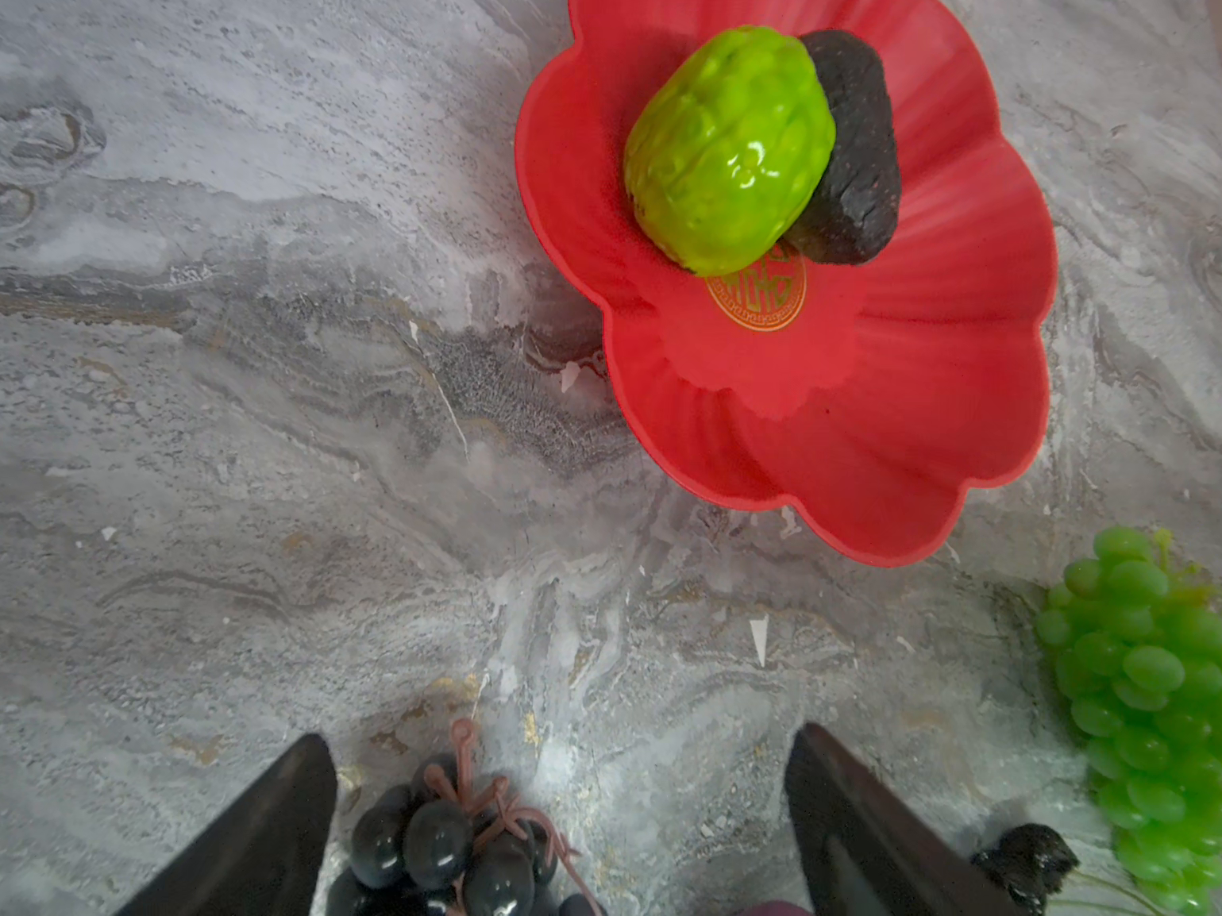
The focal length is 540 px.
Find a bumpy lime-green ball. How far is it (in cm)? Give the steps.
Position in the image: (730, 140)
Opposite edges: (663, 86), (803, 209)
Apparent size = √((803 - 663)² + (209 - 86)²) = 186 px
True size ≈ 6.5 cm
Distance from the camera = focal length × true size / apparent size = 540 × 6.5 / 186 = 18.9 cm
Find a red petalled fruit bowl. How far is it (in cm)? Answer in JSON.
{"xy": [847, 394], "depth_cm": 25.6}
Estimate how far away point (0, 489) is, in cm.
15.4
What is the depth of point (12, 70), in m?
0.17
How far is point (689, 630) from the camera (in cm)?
21.8
